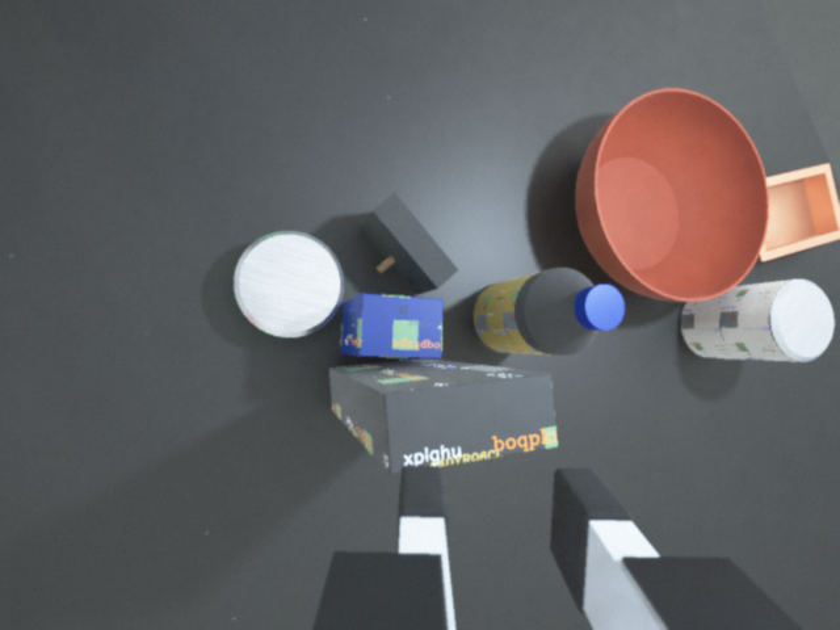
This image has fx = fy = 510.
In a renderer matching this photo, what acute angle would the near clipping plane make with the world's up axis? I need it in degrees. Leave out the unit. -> 73
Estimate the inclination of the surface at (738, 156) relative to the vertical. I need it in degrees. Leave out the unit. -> 7
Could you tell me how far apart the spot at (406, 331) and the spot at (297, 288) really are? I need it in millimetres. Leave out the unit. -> 102
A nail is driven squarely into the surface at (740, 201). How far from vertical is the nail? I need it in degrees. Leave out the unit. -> 76
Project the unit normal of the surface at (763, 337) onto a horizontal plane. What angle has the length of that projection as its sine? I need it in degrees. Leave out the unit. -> 90
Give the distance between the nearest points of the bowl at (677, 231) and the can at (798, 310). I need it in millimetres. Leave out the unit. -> 14
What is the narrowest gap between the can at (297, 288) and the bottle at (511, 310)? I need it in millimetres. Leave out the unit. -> 122
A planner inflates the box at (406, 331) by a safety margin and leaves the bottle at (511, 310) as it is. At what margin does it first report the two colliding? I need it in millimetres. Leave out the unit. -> 58
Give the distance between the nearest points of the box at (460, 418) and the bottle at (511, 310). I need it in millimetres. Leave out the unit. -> 52
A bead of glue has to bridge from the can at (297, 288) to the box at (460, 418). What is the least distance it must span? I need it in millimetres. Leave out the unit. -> 34
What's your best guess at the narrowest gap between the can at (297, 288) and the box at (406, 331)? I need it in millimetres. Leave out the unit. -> 5
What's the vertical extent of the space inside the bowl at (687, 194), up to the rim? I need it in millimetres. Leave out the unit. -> 73
